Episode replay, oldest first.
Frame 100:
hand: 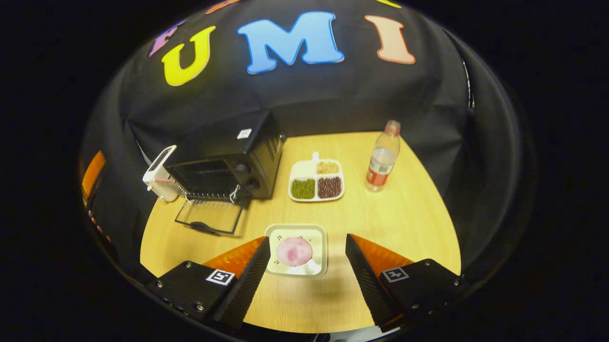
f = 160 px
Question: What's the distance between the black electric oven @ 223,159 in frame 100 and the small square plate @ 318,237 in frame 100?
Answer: 287 mm.

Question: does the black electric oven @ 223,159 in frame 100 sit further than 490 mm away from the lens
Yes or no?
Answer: No.

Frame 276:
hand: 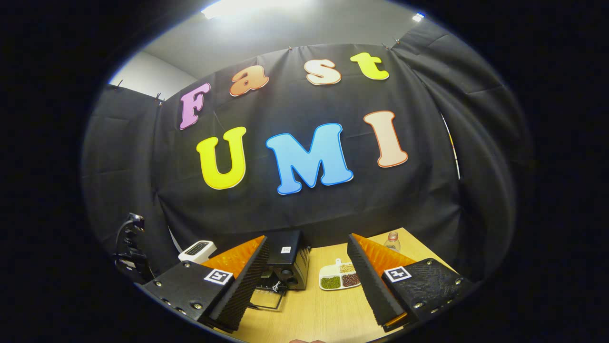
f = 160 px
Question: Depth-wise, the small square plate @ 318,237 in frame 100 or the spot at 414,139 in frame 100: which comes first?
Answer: The small square plate @ 318,237 in frame 100.

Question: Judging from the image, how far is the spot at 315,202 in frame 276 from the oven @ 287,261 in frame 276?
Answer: 320 mm.

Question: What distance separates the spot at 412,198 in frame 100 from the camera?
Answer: 342 mm.

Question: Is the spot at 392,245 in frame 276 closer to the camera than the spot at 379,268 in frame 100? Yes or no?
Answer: No.

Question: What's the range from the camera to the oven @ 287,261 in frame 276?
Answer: 375 mm.

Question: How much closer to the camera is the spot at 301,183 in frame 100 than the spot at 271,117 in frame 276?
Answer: 190 mm.

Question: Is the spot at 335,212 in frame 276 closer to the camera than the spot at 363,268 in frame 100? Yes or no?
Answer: No.

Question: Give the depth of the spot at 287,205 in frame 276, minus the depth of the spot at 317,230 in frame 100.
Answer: 322 mm.

